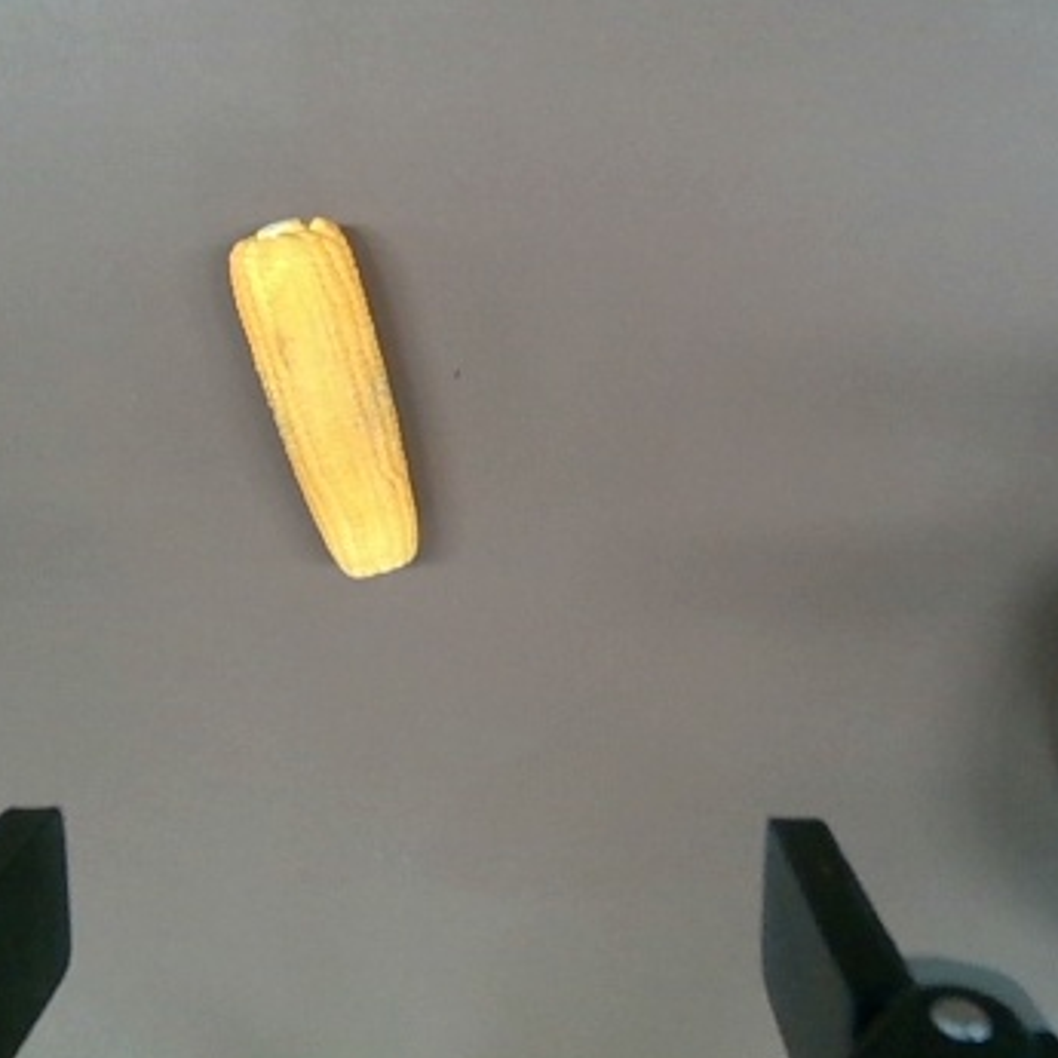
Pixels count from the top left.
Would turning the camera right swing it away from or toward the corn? away from
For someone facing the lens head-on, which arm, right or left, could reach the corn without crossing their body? right
